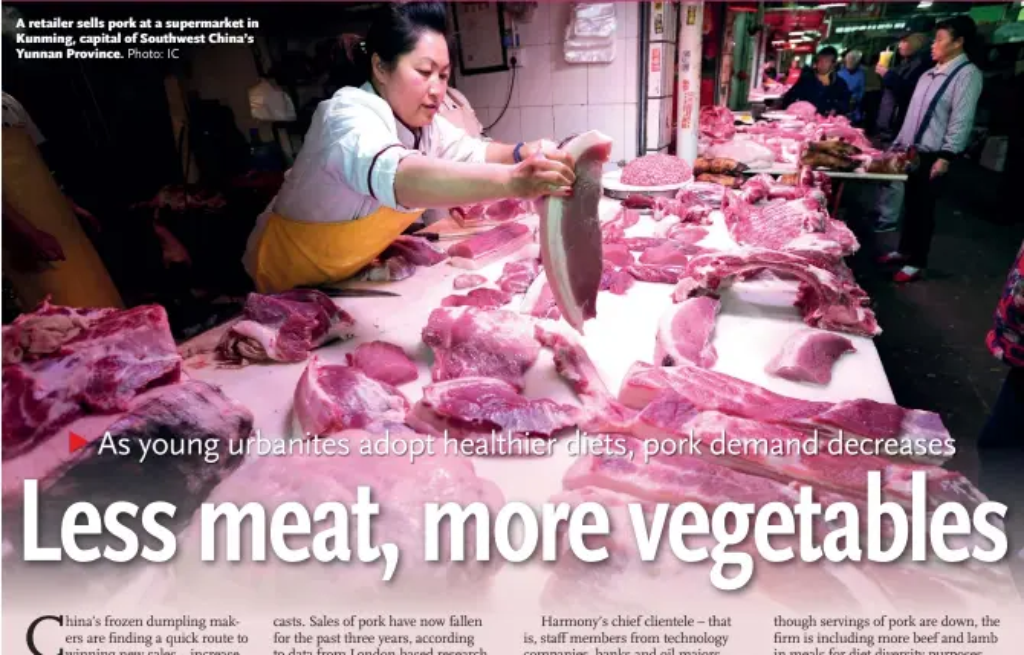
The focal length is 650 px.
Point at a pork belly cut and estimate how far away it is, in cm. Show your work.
Pixel: (810, 296)
Opposite edges: (690, 261), (873, 312)
Size in pixels = √((873 - 690)² + (312 - 261)²) = 190 px
Physical size ≈ 40.0 cm
Depth = focal length × physical size / size in pixels = 650 × 40.0 / 190 = 136.8 cm
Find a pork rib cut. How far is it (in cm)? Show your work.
Pixel: (787, 408)
Opposite edges: (625, 377), (949, 438)
Size in pixels = √((949 - 625)² + (438 - 377)²) = 330 px
Physical size ≈ 53.9 cm
Depth = focal length × physical size / size in pixels = 650 × 53.9 / 330 = 106.2 cm
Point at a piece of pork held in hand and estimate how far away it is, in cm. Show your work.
Pixel: (576, 232)
Opposite edges: (569, 324), (586, 132)
Size in pixels = √((586 - 569)² + (324 - 132)²) = 193 px
Physical size ≈ 34.9 cm
Depth = focal length × physical size / size in pixels = 650 × 34.9 / 193 = 117.5 cm
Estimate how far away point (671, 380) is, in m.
1.128
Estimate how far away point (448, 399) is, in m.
1.089
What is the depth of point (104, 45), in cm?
104.2
